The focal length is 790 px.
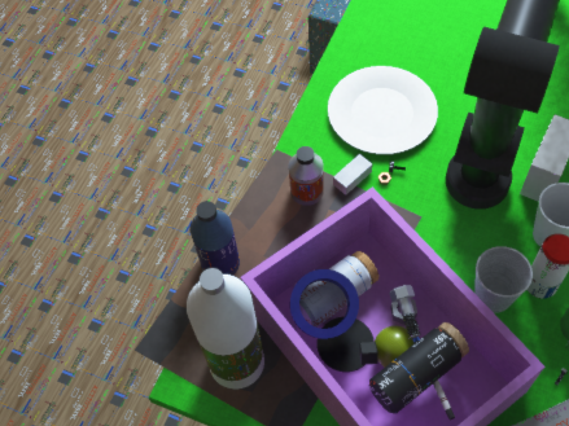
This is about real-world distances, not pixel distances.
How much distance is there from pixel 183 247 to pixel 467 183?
1.21 meters

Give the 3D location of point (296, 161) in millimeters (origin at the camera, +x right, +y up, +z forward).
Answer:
(20, 87, 1319)

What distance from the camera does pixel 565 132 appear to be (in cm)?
133.2

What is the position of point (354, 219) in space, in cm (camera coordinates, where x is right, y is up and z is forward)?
(11.4, -1.1, 127.8)

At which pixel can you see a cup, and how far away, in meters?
(561, 211), 1.325 meters

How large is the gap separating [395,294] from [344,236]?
15.9 centimetres

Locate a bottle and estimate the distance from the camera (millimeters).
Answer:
(226, 328), 1029 millimeters

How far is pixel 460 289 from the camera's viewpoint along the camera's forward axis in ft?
3.84

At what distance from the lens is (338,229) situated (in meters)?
1.27

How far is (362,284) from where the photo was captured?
125.5 cm

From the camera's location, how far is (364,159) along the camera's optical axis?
1405mm

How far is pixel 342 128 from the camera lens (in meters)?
1.46

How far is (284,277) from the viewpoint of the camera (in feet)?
4.17

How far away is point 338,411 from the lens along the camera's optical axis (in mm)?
1141
